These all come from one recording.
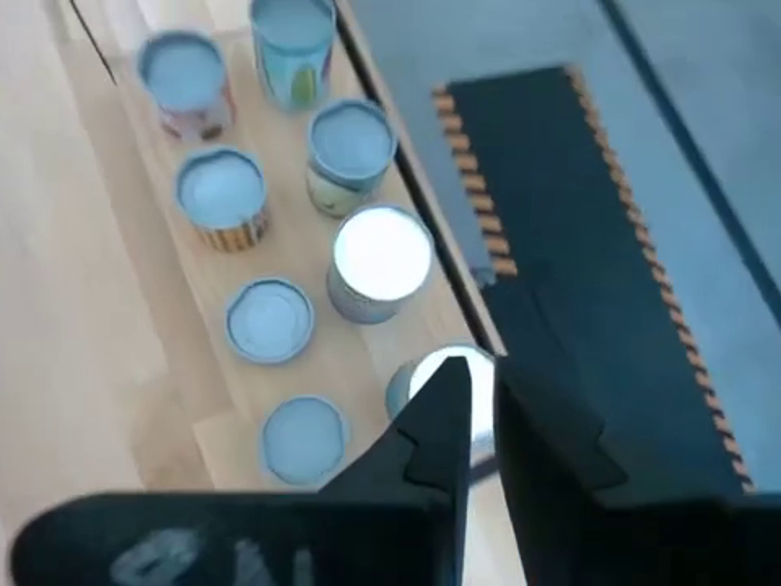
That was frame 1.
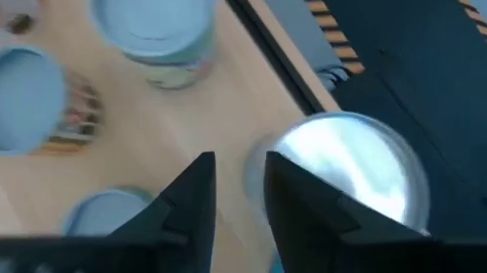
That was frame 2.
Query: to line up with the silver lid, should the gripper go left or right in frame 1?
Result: left
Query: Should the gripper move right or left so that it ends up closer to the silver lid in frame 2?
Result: right
